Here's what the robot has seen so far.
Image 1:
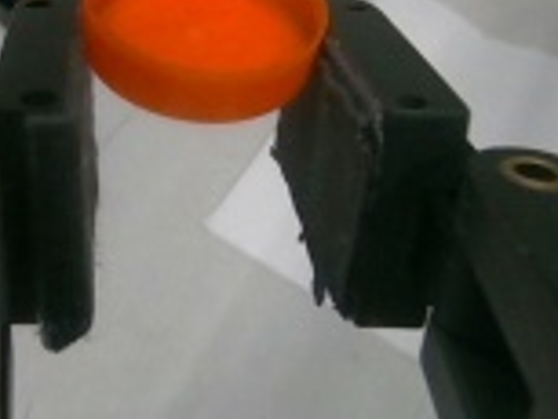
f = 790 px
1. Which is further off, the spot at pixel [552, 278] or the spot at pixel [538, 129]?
spot at pixel [538, 129]
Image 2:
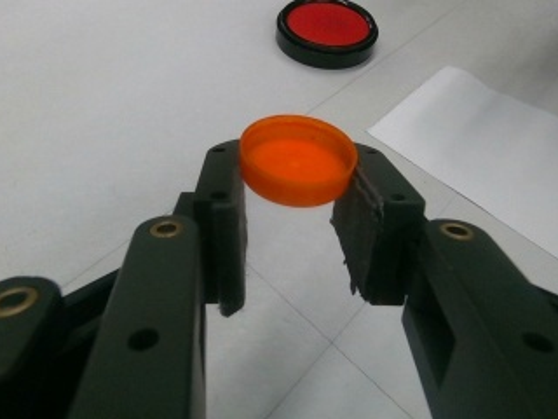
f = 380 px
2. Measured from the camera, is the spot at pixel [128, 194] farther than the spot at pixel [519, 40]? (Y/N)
N
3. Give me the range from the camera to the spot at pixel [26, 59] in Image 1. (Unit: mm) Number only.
85
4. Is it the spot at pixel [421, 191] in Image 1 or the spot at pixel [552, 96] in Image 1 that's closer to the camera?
spot at pixel [421, 191] in Image 1
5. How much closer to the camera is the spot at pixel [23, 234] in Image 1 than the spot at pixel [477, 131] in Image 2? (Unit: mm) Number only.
147
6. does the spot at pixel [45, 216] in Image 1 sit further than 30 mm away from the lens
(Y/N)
Y
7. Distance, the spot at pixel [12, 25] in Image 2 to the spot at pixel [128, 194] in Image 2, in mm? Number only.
173
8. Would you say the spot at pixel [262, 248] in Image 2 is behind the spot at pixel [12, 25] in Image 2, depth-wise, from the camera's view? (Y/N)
N
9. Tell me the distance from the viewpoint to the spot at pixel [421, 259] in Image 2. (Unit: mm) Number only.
79
